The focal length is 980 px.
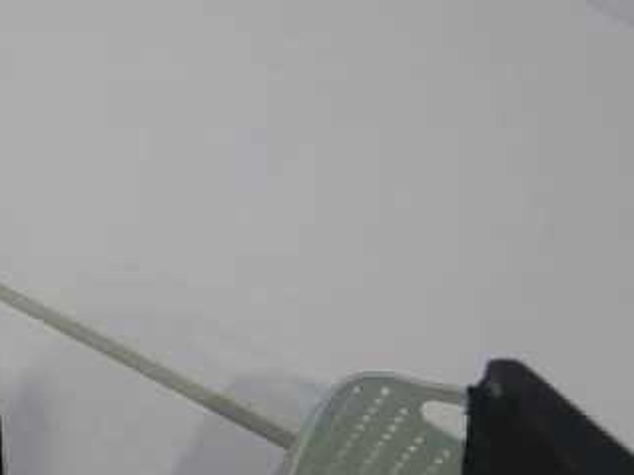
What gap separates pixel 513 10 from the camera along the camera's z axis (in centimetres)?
82.3

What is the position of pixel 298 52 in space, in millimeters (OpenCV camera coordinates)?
(-12, -123, 645)

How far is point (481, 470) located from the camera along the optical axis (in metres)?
0.115

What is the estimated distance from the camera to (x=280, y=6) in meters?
0.676

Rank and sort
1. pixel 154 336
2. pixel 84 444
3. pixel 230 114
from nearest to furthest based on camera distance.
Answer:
pixel 84 444 < pixel 154 336 < pixel 230 114

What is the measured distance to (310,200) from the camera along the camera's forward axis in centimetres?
55.0

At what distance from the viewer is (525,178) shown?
2.154 ft

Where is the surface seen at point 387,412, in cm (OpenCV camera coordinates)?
(2.6, 6.4, 36.5)

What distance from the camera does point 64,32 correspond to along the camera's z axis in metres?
0.557

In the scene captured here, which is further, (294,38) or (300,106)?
(294,38)

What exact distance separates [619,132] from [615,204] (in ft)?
0.316

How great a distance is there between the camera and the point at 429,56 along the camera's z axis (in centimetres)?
71.3

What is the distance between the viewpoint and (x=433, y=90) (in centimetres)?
68.4

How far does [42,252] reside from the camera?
44.3 centimetres

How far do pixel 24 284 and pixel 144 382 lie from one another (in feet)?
0.227

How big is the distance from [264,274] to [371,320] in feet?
0.198

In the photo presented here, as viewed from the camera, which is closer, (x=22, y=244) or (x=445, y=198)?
(x=22, y=244)

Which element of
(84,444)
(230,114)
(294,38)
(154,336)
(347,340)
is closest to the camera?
(84,444)

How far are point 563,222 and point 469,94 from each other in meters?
0.120

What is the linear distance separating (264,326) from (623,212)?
1.030 ft

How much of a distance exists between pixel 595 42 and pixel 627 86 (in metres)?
0.055

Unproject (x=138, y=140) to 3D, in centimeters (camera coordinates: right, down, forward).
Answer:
(-9.6, -5.2, 52.1)

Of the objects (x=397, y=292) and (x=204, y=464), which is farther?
(x=397, y=292)
